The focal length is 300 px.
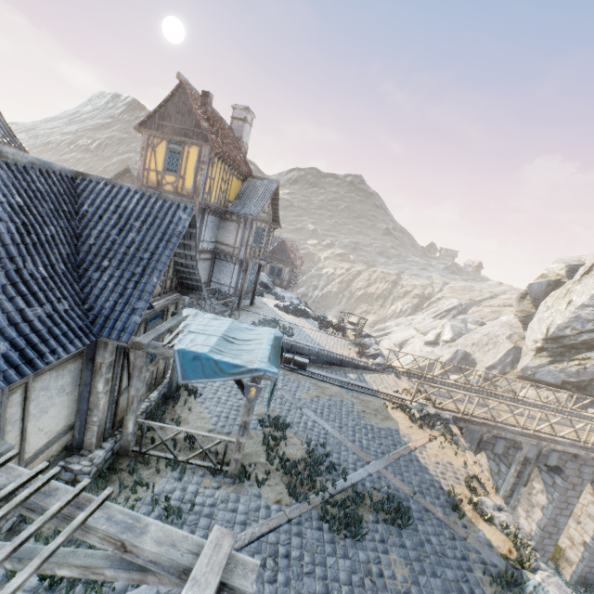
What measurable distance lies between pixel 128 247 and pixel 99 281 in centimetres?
100

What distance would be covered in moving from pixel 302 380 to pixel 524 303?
122 feet

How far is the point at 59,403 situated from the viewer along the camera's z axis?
19.5 ft

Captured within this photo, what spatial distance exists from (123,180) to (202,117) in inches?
613

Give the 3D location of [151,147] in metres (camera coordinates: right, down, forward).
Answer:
(-8.23, -8.49, 16.83)

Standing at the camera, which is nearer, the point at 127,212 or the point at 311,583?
the point at 311,583

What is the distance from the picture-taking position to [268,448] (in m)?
8.83

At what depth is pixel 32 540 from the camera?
5.21 meters

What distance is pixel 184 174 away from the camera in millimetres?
16719

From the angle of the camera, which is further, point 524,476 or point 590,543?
point 590,543

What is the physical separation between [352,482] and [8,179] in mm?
10585

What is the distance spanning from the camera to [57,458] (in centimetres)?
627

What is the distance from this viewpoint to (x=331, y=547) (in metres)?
6.44

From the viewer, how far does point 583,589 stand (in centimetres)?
1565

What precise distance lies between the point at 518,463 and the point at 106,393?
1787 centimetres

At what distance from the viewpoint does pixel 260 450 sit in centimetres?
874

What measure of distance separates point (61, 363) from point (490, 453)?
19.5 metres

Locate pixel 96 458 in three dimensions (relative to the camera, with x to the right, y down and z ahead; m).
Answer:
(-4.48, 3.61, 6.66)

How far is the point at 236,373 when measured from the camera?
688cm

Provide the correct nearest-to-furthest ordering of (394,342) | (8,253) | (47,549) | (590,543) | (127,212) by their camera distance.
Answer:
(47,549)
(8,253)
(127,212)
(590,543)
(394,342)

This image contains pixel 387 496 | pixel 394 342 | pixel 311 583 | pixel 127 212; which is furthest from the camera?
pixel 394 342

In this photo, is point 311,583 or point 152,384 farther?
point 152,384

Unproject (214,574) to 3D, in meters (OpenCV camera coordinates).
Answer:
(-0.74, 2.50, 2.68)
